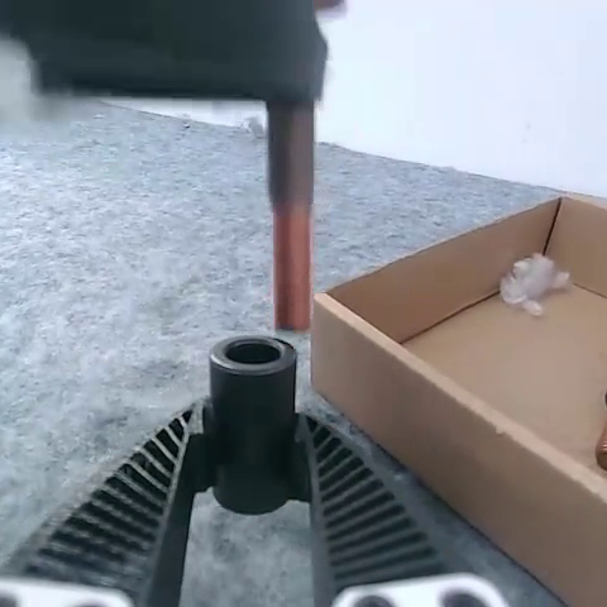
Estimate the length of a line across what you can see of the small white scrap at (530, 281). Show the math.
Actual span: about 1.9 cm
Opposite edges: (514, 266), (545, 295)
Span in pixels = sqrt((545 - 514)^2 + (295 - 266)^2) = 42 px
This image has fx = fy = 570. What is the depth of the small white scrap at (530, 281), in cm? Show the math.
Distance from the camera = focal length * actual span / span in pixels = 570 * 1.9 / 42 = 25.8 cm
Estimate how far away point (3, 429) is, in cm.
18.6
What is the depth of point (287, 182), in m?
0.105
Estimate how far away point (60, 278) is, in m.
0.272
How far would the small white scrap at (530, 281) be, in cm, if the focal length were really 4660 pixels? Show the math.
Distance from the camera = focal length * actual span / span in pixels = 4660 * 1.9 / 42 = 210.8 cm
